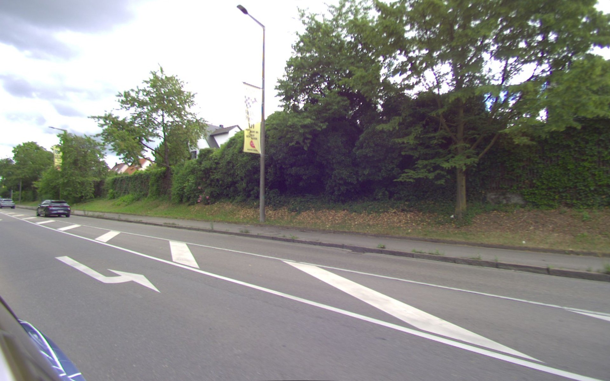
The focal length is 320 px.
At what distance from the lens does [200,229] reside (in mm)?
16229

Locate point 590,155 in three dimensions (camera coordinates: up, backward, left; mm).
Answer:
(1169, -11316, -10347)

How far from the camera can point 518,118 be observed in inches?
405

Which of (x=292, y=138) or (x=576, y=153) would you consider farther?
(x=292, y=138)

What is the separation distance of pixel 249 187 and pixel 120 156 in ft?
43.9

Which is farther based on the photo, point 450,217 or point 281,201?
point 281,201

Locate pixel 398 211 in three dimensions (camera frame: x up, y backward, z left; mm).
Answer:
(-984, -14638, -4530)

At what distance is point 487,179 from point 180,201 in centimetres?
2326

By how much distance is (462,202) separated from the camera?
13797 mm

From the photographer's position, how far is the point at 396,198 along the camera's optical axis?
51.2 ft

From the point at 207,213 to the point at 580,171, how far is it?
19906 millimetres

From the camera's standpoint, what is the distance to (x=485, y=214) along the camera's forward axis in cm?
1252

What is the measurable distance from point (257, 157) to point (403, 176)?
8754 mm

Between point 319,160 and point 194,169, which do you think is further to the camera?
point 194,169

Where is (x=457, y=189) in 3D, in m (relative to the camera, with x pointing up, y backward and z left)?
(0.01, -14.06, -6.98)

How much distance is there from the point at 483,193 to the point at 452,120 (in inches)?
132

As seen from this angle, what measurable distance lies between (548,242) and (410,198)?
593 centimetres

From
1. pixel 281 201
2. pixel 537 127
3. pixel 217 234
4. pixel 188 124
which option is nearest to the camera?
pixel 537 127

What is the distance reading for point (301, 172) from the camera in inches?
668

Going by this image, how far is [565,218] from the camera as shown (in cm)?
1085

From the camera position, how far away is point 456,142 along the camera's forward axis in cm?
1305

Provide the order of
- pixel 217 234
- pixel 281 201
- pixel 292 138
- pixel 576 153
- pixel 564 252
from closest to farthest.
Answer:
pixel 564 252
pixel 576 153
pixel 217 234
pixel 292 138
pixel 281 201

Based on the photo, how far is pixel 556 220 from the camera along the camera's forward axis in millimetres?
10862
